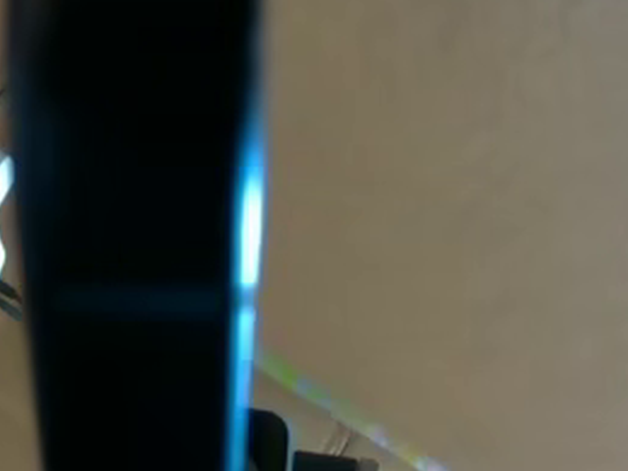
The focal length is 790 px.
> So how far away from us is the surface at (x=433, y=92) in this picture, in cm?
52.1 centimeters
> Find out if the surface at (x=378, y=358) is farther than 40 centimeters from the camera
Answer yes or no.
yes
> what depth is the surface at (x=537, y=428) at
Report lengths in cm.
86.3 centimeters
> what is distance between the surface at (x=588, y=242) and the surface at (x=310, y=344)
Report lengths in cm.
42.4 centimeters
